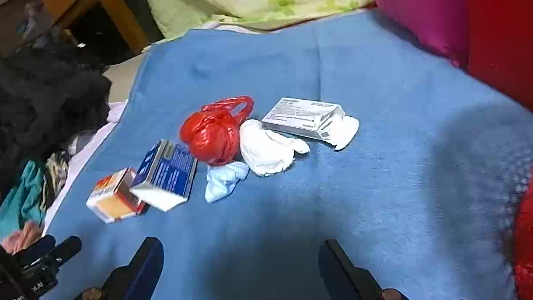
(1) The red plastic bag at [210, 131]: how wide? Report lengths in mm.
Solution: 55 mm
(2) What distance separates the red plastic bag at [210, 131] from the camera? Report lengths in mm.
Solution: 256 mm
